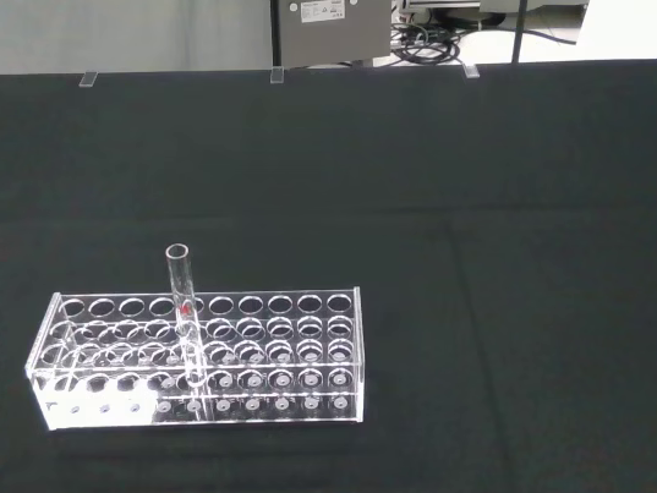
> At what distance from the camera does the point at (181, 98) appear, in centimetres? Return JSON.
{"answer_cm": 100.1}
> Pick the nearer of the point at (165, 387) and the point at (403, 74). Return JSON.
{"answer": "point at (165, 387)"}
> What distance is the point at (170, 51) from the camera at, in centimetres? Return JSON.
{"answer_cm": 165.3}
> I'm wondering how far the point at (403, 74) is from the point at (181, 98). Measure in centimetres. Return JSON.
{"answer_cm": 30.9}
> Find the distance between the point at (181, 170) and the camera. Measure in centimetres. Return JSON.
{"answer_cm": 87.2}
